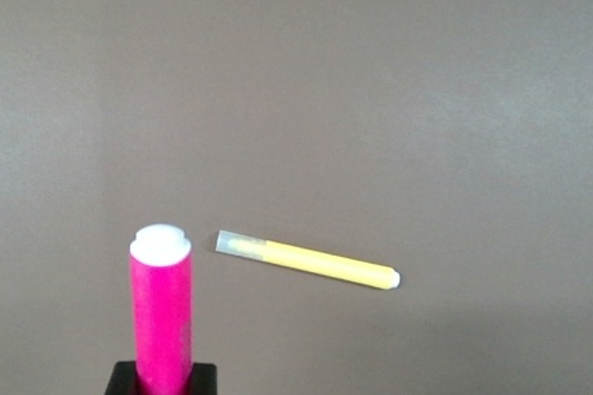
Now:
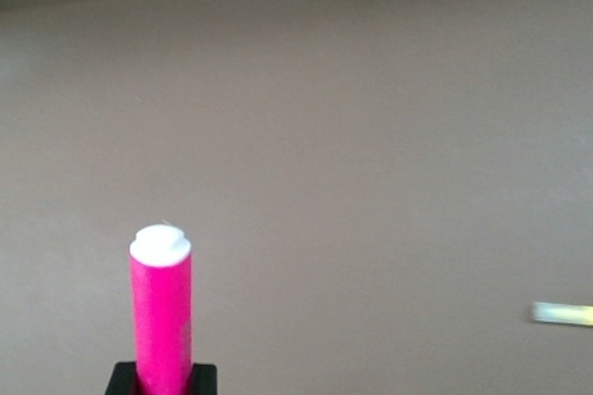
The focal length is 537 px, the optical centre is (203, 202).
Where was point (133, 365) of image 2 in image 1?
on the gripper
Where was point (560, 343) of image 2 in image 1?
[217, 276]
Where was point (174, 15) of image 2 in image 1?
out of view
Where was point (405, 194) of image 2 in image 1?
[92, 83]
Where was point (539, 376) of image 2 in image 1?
hidden
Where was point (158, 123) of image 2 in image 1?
out of view
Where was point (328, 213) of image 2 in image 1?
[1, 94]
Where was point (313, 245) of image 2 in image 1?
out of view
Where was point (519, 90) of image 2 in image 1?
out of view
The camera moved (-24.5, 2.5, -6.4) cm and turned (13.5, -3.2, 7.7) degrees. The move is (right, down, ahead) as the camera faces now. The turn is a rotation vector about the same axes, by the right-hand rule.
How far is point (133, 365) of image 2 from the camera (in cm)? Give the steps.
Match in image 1: it moves with the camera, so can't triangulate
Depth by eye ~ 15.5 cm
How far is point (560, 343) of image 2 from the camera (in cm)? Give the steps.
Match in image 1: (217, 276)
Lens distortion: small
Corrected for the turn = (217, 276) rotated by (-13.5, 3.2, -7.7) degrees = (268, 407)
Shift in x = 268 - 560 = -292 px
Pixels from centre = 268 - 203 = 65 px
Depth = (focal length * move right - pixels from centre * move ahead) / shift = (537 * (-24.5) - 65 * (-6.4)) / (-292) = (-13156.5 - (-416)) / (-292) = -12740.5 / (-292) = 43.6 cm
